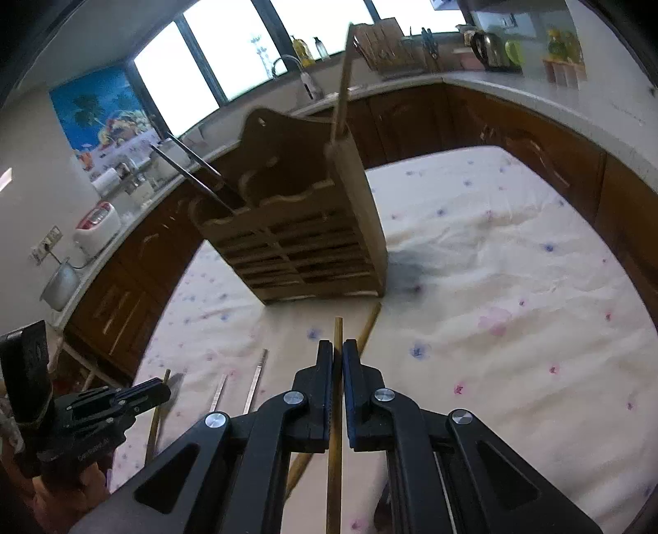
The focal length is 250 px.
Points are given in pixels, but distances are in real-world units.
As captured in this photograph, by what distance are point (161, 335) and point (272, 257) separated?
26.8 centimetres

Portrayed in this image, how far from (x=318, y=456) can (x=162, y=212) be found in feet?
4.437

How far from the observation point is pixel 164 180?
1423 mm

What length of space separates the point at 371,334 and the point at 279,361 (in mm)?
87

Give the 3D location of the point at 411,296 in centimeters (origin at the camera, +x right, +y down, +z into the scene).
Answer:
(6.8, 1.4, 21.7)

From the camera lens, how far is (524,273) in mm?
181

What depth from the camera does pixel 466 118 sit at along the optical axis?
699 mm

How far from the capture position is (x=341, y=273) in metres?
0.224

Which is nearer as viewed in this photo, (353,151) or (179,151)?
(353,151)

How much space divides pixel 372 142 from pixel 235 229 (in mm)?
1085

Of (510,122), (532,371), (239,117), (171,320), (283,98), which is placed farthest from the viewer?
(239,117)

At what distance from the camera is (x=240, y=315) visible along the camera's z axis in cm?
28.6

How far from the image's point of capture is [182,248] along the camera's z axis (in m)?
1.183

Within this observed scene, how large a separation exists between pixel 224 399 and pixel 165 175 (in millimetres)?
1832

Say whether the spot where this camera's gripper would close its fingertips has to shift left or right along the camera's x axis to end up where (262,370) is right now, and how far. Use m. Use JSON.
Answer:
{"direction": "left", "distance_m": 0.068}

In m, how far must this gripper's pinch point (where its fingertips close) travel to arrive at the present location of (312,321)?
0.112

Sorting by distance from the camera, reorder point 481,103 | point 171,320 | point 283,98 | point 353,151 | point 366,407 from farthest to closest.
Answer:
point 283,98
point 481,103
point 171,320
point 353,151
point 366,407

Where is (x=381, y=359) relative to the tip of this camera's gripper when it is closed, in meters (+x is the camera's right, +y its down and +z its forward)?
(0.035, 0.024, 0.059)

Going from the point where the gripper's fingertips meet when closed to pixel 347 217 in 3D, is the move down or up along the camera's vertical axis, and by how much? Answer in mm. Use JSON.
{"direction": "up", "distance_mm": 82}

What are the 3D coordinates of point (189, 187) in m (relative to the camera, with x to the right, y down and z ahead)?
(-0.848, -0.549, 1.243)

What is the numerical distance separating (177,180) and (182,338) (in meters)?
1.261

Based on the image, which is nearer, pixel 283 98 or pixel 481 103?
pixel 481 103

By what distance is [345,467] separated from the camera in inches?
5.47

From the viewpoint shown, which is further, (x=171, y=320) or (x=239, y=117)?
(x=239, y=117)

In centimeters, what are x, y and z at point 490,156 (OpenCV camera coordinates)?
(26.6, -21.3, 33.2)

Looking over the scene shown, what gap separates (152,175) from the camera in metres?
1.329

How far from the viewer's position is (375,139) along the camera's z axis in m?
1.047
